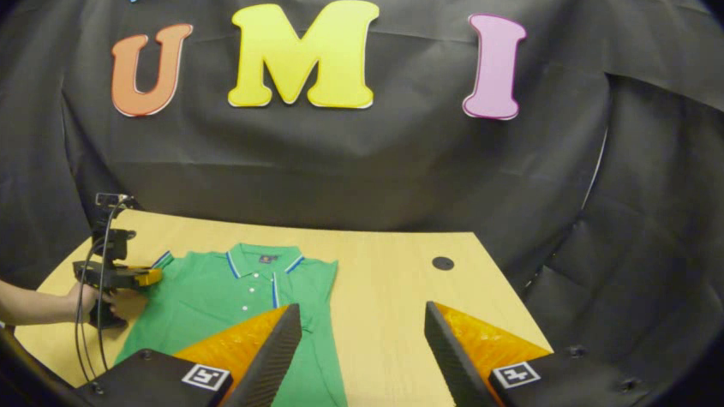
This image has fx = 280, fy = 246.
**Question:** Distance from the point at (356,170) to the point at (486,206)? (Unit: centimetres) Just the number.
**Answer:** 37.6

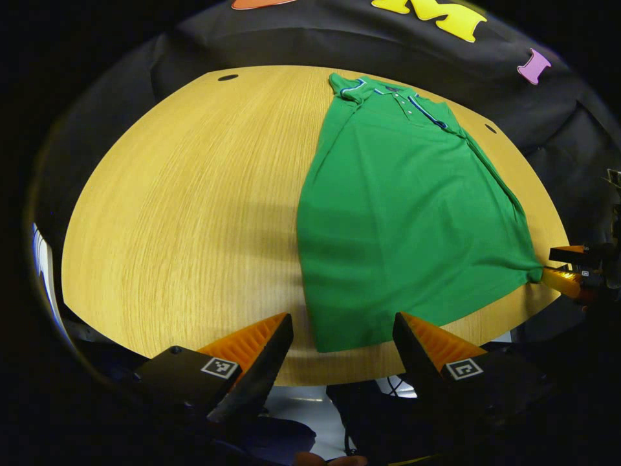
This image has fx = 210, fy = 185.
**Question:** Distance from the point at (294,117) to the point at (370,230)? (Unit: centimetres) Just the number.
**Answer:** 21.2

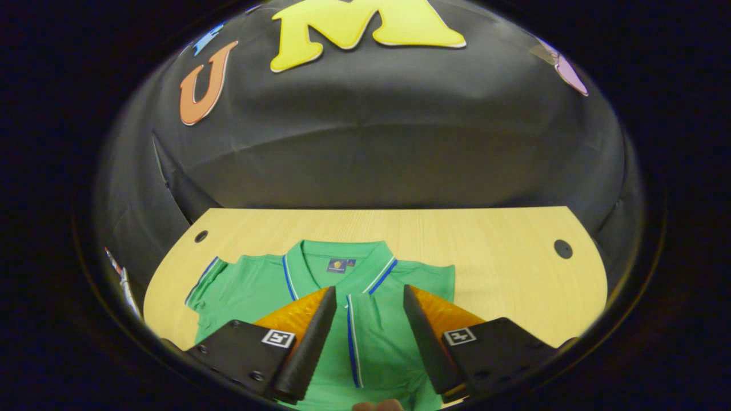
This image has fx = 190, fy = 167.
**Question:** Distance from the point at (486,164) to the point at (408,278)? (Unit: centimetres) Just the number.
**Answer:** 25.5

